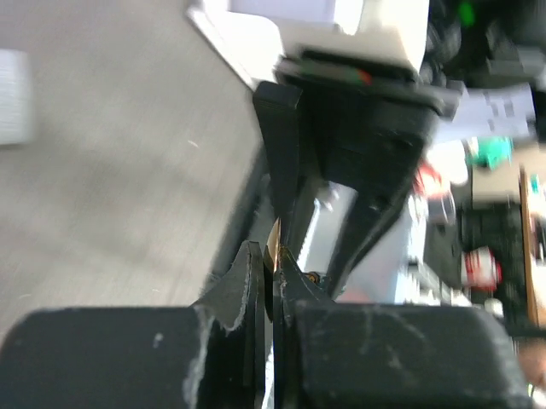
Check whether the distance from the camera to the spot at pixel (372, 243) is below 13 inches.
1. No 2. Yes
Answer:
2
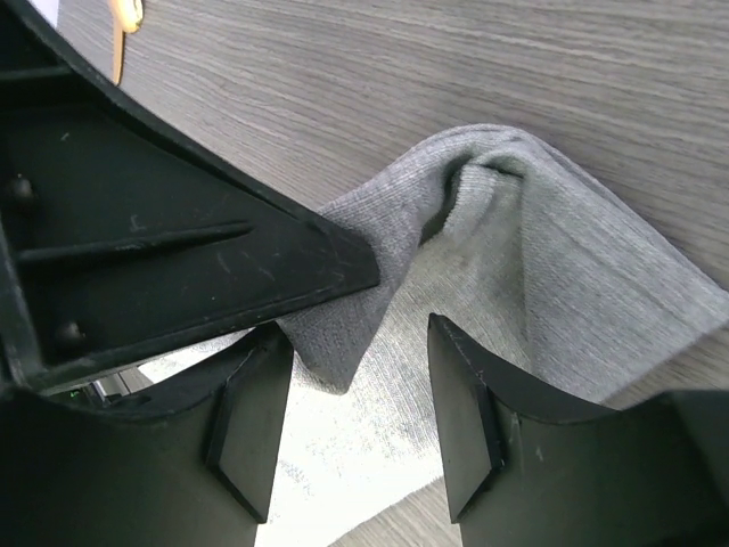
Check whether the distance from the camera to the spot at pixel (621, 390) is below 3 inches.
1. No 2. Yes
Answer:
1
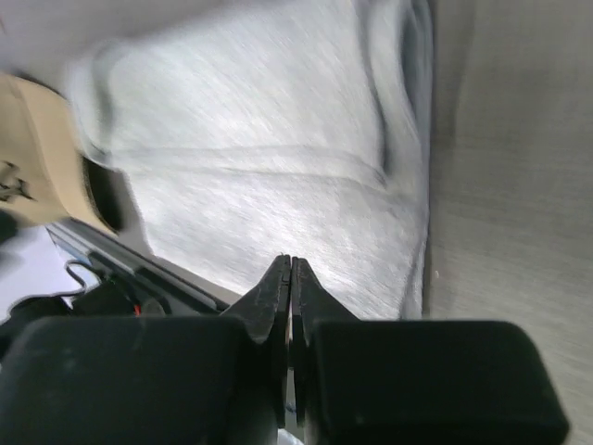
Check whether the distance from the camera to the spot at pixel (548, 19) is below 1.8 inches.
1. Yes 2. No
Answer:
2
